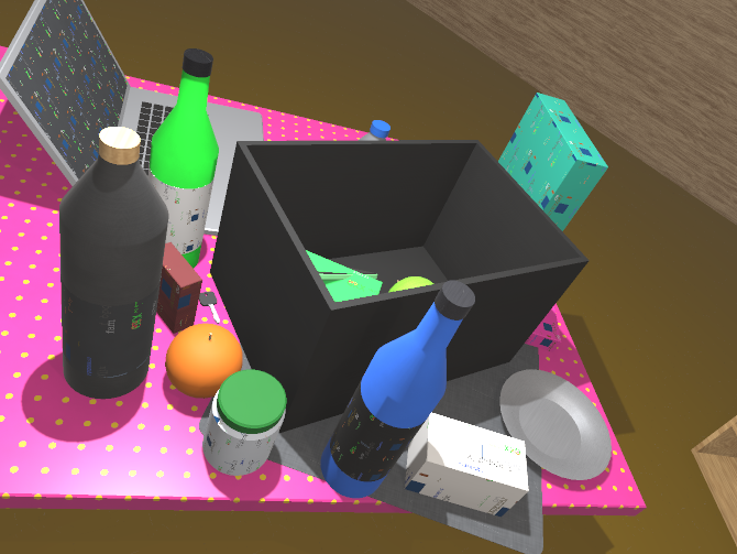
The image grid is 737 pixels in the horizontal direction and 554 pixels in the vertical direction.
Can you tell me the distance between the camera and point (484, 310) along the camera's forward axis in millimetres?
705

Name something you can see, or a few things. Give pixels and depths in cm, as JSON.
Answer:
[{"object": "box", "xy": [466, 465], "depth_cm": 65.6}, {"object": "jar", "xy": [244, 422], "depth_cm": 57.5}, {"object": "plate", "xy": [556, 424], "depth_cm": 82.8}]

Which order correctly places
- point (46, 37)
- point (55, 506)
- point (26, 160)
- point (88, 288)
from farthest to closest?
point (26, 160), point (46, 37), point (55, 506), point (88, 288)

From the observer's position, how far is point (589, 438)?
32.39 inches

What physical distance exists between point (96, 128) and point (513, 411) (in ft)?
2.376

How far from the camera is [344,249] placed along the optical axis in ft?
3.016

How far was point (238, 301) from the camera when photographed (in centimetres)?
74.7

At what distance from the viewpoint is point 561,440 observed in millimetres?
812

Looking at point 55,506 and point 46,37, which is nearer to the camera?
point 55,506

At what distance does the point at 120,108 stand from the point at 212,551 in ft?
2.717

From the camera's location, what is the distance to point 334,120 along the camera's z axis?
2.431m

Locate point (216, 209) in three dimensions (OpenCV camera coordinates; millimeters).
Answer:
(-231, -102, 902)

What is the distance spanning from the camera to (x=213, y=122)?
1059 mm

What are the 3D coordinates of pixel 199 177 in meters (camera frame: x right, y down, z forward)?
(-0.199, -0.117, 0.700)

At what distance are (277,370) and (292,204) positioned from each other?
235mm

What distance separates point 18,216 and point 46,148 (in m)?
0.117

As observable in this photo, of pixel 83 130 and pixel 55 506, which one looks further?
pixel 83 130

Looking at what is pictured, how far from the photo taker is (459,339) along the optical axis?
0.736 meters
